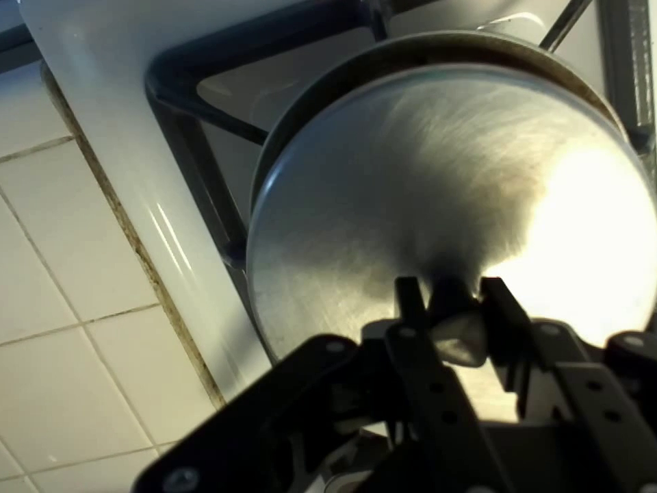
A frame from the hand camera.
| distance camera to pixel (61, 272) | 33.3cm |
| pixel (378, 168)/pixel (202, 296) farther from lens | pixel (202, 296) |
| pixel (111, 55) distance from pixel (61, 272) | 14.2cm |
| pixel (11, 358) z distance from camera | 36.5cm |
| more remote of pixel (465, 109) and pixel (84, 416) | pixel (84, 416) |
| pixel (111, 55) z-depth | 27.8cm |
